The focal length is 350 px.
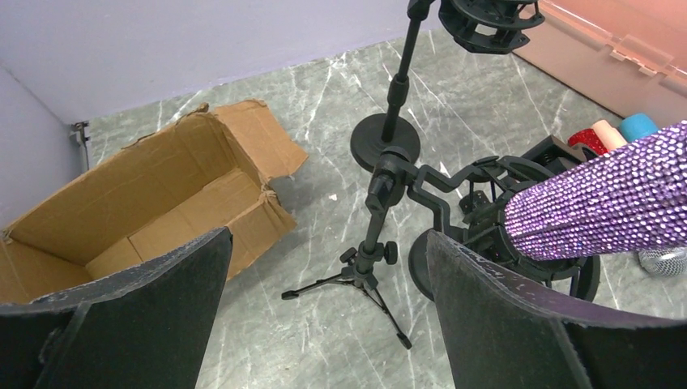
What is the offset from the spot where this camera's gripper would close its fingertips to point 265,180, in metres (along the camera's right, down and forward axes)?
(-0.077, -0.035, 0.227)

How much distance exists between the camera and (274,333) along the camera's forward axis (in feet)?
1.429

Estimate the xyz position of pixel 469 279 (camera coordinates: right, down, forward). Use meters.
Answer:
(0.036, 0.023, 0.099)

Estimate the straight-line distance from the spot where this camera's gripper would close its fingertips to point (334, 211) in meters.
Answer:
0.360

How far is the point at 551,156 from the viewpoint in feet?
0.833

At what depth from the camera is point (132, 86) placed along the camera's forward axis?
1.815 ft

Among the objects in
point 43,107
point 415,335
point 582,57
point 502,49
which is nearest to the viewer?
point 502,49

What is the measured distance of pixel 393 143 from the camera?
53.9cm

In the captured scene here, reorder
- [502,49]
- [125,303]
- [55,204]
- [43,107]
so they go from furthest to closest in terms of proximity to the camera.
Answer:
[43,107]
[55,204]
[502,49]
[125,303]

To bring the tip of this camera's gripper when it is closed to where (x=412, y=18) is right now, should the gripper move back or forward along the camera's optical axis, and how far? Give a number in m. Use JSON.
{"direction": "forward", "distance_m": 0.189}

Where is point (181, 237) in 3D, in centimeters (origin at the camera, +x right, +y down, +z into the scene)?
(-22.3, 5.6, 48.2)

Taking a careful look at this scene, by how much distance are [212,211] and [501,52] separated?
1.339ft

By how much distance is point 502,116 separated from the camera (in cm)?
59.5

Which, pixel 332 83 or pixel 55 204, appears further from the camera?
pixel 332 83

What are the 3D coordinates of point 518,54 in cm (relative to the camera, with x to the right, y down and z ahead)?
(32.8, -26.5, 64.8)

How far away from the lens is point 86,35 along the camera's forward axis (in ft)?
1.528

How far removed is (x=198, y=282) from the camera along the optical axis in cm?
11.5

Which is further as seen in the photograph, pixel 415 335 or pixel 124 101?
pixel 124 101

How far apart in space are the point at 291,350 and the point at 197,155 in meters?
0.276

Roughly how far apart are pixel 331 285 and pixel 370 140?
227mm

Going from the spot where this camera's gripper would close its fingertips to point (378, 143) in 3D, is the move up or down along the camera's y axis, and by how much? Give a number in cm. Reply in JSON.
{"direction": "up", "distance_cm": 9.9}

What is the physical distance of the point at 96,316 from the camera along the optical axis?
0.068 meters

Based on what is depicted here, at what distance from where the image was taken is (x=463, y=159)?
0.554 meters

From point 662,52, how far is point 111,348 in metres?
0.698

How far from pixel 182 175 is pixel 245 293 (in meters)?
0.177

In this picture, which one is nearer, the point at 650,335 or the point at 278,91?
the point at 650,335

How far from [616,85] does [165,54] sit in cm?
71.7
